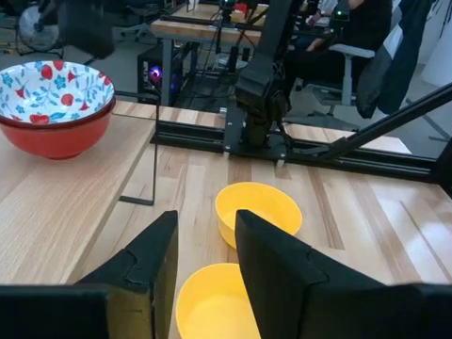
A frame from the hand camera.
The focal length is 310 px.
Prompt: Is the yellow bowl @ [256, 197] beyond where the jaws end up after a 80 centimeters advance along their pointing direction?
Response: no

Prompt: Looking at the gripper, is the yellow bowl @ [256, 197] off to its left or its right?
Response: right

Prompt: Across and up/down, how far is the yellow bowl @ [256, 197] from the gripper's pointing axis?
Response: right 10.4 centimeters, down 14.3 centimeters

